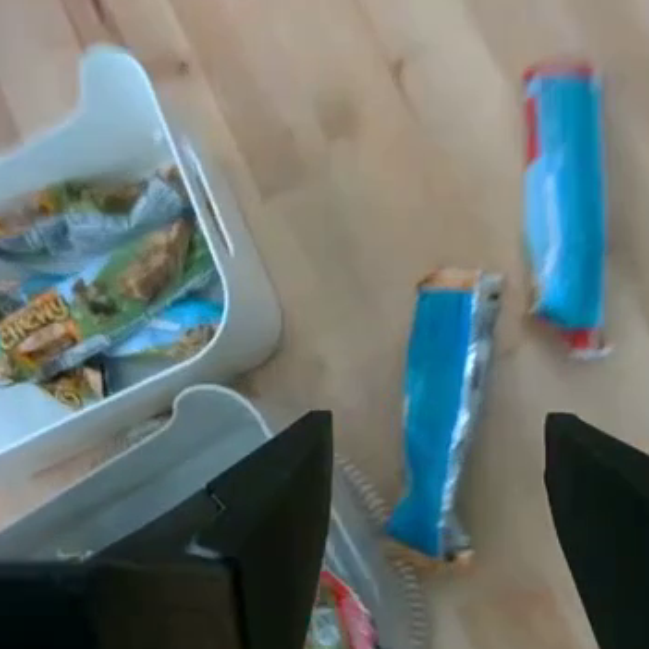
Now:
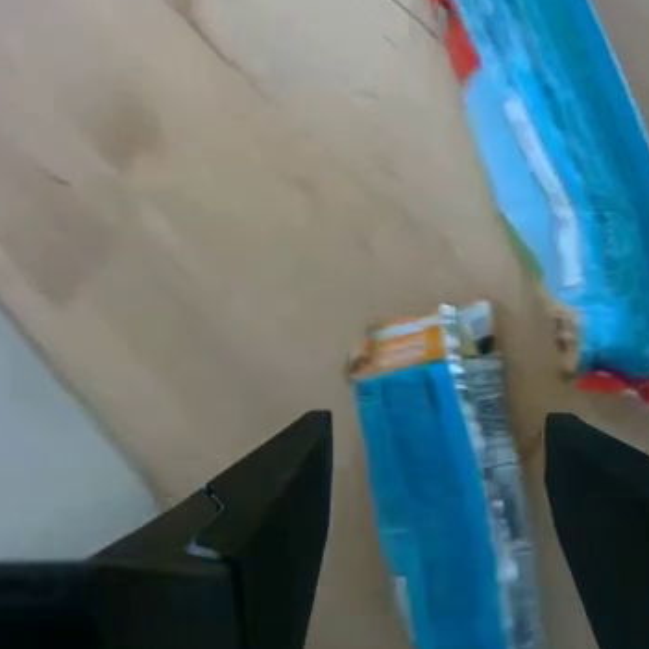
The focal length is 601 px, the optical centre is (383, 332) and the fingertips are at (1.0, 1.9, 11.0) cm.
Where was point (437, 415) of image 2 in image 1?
[458, 320]
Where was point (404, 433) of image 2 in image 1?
[436, 325]
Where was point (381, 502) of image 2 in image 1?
[411, 356]
